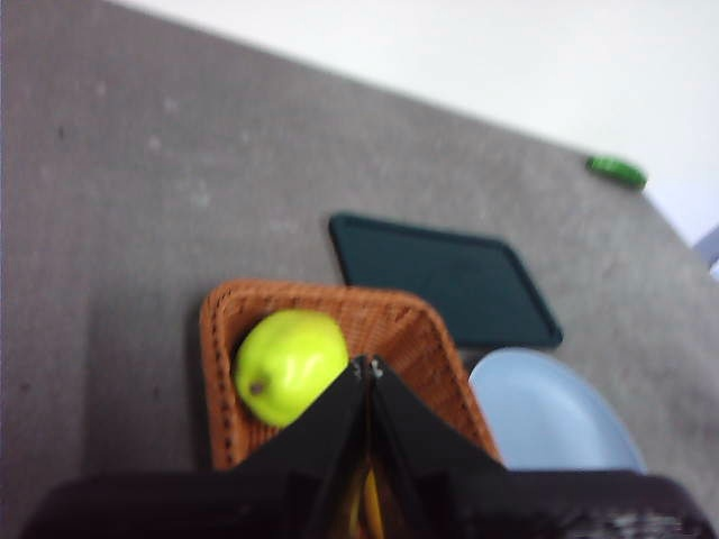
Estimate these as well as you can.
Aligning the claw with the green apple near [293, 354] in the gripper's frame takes 0.05m left and 0.09m down.
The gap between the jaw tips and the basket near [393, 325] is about 0.30m.
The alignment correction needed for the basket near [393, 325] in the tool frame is 0.02m right and 0.12m down.
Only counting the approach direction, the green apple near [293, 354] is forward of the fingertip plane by 0.16m.
